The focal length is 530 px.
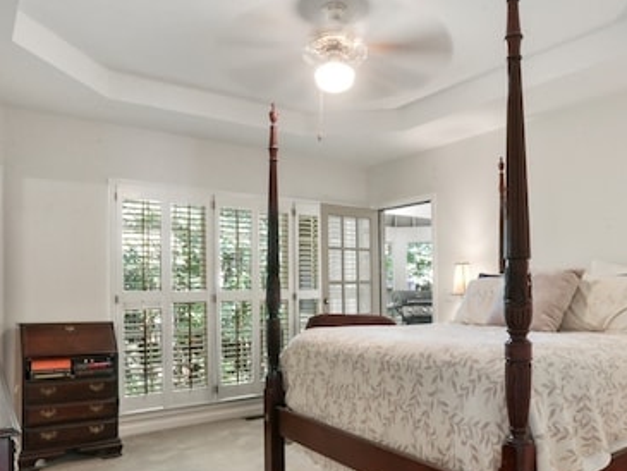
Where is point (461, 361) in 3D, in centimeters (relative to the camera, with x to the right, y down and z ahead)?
(54, 46, 186)

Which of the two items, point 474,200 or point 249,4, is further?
point 474,200

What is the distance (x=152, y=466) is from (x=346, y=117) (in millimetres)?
3149

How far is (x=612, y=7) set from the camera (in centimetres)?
284

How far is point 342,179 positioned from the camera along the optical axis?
5.70m

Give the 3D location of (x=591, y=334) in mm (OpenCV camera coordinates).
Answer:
(1446, 514, 2617)

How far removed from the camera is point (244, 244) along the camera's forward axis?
498 cm

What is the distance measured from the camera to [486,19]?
9.84ft

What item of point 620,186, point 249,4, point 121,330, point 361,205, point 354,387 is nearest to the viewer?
point 354,387

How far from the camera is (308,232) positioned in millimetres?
5364

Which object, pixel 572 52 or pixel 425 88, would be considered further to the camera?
pixel 425 88

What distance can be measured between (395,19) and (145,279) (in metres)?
2.81

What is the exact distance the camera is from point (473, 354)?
6.13 ft

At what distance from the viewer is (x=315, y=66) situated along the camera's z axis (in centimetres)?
338

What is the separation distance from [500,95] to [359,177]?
7.59 feet

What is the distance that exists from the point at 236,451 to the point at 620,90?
3642 mm

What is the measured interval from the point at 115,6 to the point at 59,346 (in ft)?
7.31

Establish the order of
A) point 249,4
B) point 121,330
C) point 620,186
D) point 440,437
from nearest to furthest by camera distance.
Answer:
1. point 440,437
2. point 249,4
3. point 620,186
4. point 121,330

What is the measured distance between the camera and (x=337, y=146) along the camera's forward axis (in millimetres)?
5084

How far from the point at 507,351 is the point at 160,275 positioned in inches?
137

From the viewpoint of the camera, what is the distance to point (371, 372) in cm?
225

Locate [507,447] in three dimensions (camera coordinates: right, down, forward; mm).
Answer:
(608, 664, 1560)
